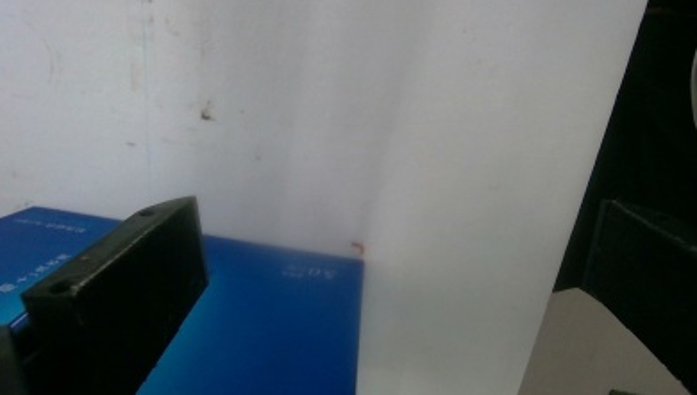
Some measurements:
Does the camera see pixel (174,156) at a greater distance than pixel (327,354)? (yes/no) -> Yes
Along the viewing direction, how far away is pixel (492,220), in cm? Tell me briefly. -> The distance from the camera to pixel (492,220) is 26.6 cm.
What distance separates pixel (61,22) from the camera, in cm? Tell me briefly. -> The distance from the camera to pixel (61,22) is 24.4 cm.
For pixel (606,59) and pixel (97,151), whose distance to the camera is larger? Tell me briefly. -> Comparing pixel (606,59) with pixel (97,151), the object at greater depth is pixel (97,151).
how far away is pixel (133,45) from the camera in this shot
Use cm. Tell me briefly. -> Along the camera's viewing axis, pixel (133,45) is 24.5 cm out.
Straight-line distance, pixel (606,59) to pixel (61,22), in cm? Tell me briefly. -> The vector from pixel (606,59) to pixel (61,22) has a length of 33.7 cm.
